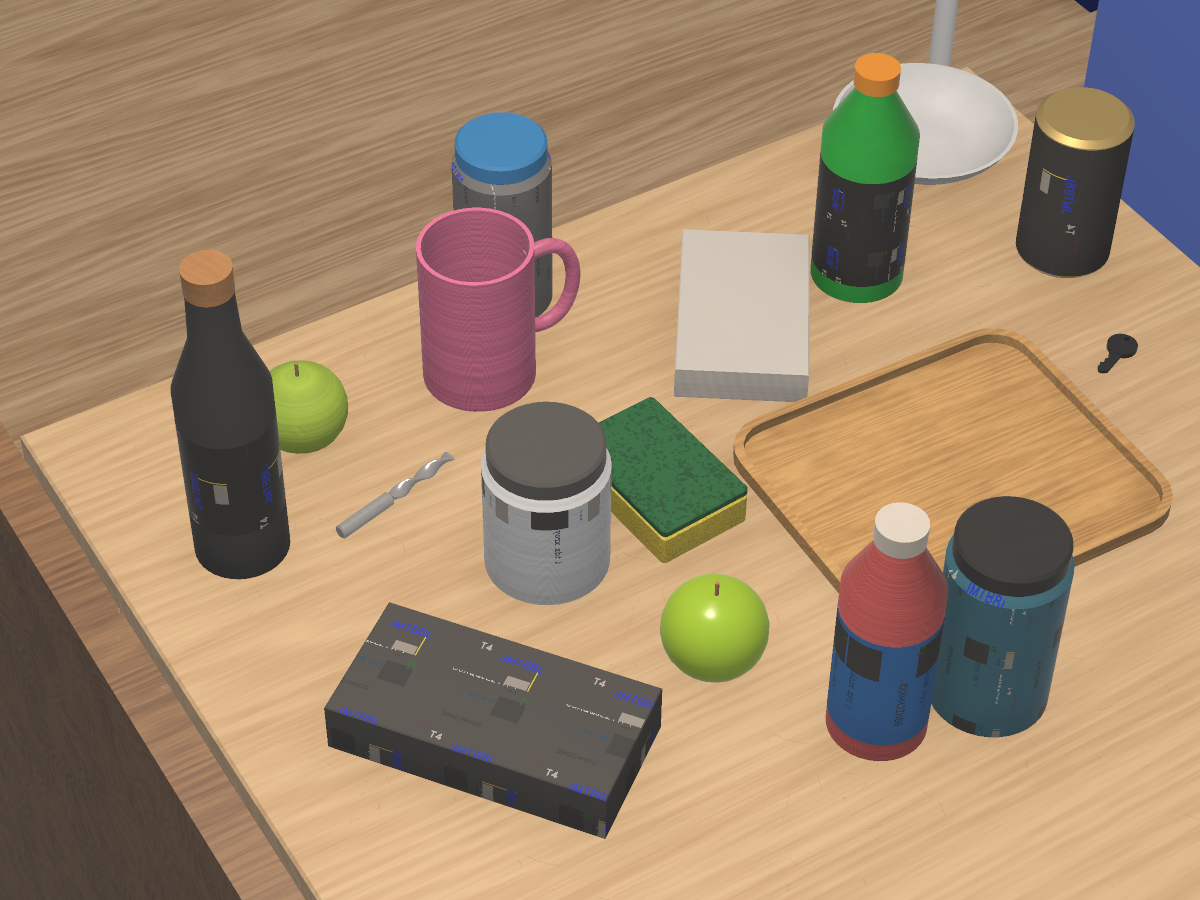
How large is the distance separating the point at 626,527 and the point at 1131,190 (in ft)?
2.182

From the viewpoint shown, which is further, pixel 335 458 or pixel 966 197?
pixel 966 197

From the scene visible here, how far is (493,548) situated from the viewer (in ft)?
5.213

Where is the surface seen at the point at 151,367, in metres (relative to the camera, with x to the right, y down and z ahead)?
(-0.522, -0.096, 3.045)

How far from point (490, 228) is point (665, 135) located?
1674 mm

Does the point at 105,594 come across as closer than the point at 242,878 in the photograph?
No

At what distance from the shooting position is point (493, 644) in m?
1.538

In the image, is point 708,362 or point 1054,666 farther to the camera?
point 708,362

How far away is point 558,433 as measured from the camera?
1560 mm

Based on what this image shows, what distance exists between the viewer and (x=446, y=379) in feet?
5.623

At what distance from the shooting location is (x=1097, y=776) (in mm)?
1519

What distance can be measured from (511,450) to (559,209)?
5.665 ft

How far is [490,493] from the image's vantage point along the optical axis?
155.6 cm

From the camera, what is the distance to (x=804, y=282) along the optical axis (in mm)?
1780

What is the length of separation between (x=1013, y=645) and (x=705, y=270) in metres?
0.423

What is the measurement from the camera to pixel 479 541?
1.645 meters

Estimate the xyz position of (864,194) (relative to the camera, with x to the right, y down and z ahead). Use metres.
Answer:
(0.176, -0.170, 1.736)

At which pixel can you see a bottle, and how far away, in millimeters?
[887, 639], 1449 millimeters
